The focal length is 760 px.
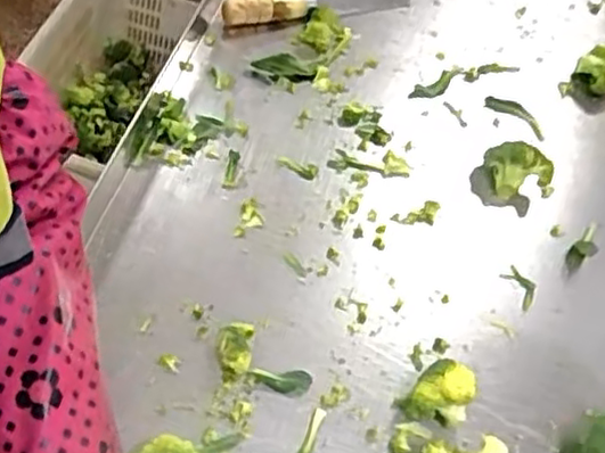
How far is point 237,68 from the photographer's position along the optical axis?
0.726 meters

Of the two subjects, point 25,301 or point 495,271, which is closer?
point 25,301

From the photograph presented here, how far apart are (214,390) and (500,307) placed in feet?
0.778

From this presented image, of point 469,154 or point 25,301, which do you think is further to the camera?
point 469,154

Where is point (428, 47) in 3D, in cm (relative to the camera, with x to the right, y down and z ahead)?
(11.8, -17.5, 78.2)

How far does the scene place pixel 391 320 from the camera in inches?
23.57

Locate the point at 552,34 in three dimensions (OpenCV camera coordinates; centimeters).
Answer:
(24.1, -19.2, 82.8)

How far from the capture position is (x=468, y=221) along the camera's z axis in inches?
26.49

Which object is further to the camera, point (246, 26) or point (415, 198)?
point (246, 26)

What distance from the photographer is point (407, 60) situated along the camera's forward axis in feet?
2.507

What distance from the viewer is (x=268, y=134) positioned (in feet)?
2.195

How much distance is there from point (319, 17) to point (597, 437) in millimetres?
427

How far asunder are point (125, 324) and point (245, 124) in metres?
0.220

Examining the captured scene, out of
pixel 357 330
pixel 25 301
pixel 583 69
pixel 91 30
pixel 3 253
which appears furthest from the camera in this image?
pixel 91 30

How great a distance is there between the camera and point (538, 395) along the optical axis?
59.2 cm

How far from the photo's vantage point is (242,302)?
1.889 ft

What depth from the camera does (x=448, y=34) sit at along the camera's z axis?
0.793 meters

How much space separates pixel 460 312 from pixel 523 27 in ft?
1.147

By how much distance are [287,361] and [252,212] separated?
5.09 inches

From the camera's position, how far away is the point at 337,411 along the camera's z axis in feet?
1.800

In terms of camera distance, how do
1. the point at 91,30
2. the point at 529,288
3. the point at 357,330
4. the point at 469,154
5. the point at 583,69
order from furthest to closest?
1. the point at 91,30
2. the point at 583,69
3. the point at 469,154
4. the point at 529,288
5. the point at 357,330

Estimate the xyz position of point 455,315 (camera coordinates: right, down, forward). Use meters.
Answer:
(0.111, 0.068, 0.613)

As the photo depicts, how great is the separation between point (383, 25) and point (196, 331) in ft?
1.255
